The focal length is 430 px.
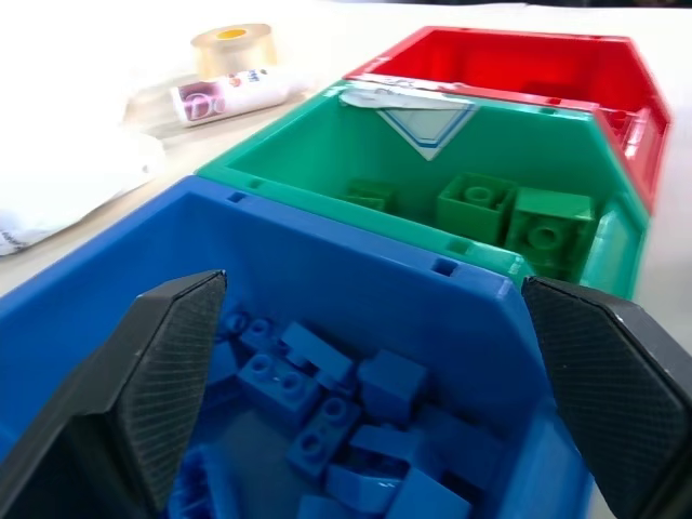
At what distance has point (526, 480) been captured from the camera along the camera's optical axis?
0.343 feet

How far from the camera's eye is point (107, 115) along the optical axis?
37.7 cm

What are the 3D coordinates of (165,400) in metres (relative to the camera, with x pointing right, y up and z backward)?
(-0.029, -0.022, -0.068)

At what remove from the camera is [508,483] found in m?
0.110

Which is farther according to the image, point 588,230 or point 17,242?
point 17,242

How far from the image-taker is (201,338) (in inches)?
3.34

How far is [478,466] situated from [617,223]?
4.75 inches

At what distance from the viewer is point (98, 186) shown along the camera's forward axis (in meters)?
0.301

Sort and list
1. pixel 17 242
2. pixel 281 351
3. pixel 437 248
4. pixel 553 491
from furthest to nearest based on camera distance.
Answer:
pixel 17 242, pixel 281 351, pixel 437 248, pixel 553 491

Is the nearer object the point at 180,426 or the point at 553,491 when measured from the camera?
the point at 180,426

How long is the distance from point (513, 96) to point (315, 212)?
13.4 centimetres

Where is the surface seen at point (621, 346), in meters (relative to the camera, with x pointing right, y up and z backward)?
(0.044, -0.013, -0.067)

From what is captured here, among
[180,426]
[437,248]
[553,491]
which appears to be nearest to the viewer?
[180,426]

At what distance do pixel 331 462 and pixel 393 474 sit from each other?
0.024 m

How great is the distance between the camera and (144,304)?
75mm

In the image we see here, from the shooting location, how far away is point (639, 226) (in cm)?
19.3

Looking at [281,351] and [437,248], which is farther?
[281,351]

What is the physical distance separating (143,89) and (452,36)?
0.337 metres

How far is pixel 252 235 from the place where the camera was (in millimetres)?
173

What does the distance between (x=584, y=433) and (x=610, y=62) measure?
294 mm

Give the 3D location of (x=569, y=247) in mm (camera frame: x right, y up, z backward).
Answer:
(106, 7, -199)

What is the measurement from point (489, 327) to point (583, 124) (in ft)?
0.421

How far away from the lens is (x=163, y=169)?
1.123 ft
